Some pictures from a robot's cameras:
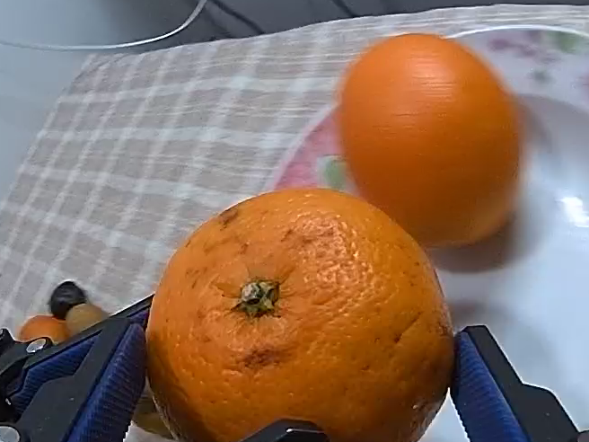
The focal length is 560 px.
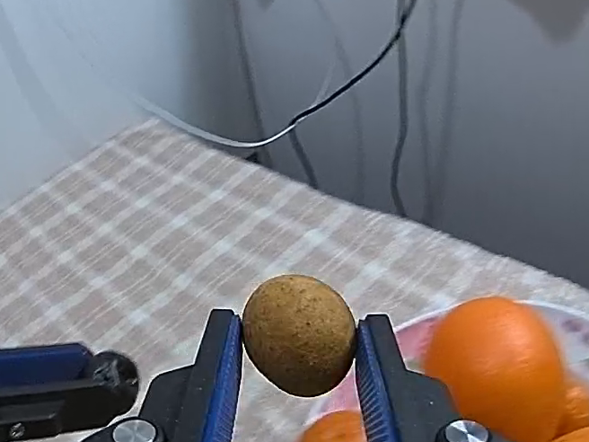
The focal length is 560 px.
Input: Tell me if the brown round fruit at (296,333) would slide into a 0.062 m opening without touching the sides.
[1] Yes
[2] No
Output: [1]
